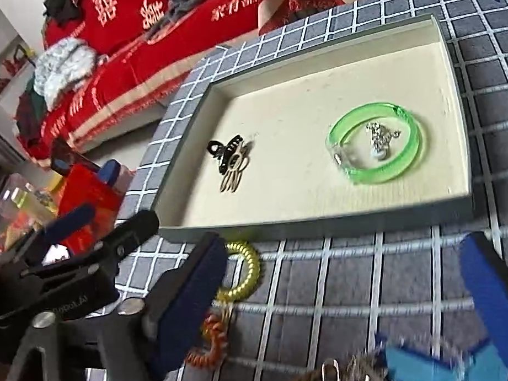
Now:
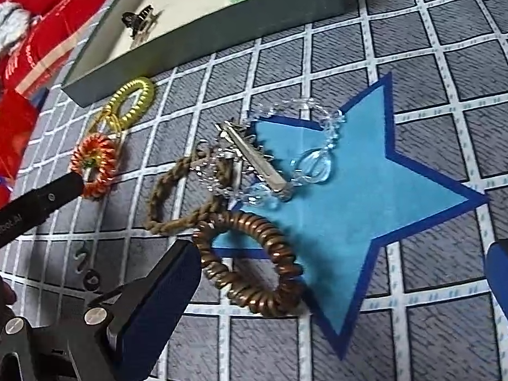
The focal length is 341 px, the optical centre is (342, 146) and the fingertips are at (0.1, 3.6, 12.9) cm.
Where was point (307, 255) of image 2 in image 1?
out of view
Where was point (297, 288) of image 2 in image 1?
out of view
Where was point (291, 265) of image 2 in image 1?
out of view
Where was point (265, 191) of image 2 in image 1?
out of view
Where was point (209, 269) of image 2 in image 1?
out of view
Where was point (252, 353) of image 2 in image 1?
out of view
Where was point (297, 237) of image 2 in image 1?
out of view
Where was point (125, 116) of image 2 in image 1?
[230, 291]
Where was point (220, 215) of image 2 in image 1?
out of view
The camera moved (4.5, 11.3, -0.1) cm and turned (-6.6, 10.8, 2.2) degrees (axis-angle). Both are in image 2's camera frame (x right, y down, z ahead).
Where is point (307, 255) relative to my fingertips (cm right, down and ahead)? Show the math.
Same point in image 1: out of view, so can't triangulate
Estimated depth ~ 14.3 cm
Right of the camera = (x - centre x) * depth / focal length = (307 - 342) * 14.3 / 341 = -1.5 cm
Down from the camera = (y - centre y) * depth / focal length = (255 - 146) * 14.3 / 341 = 4.6 cm
Offset = (right, down, depth) - fingertips = (-1.5, 4.6, 14.3) - (0.1, 3.6, 12.9) = (-1.6, 1.0, 1.4) cm
Between the fingers? maybe
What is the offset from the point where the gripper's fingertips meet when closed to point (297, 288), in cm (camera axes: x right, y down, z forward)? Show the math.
Same point in image 1: out of view, so can't triangulate
Estimated depth ~ 12.7 cm
Right of the camera ~ -1.8 cm
Down from the camera ~ 5.6 cm
Offset = (right, down, depth) - fingertips = (-1.8, 5.6, 12.7) - (0.1, 3.6, 12.9) = (-1.9, 2.0, -0.2) cm
Between the fingers? no
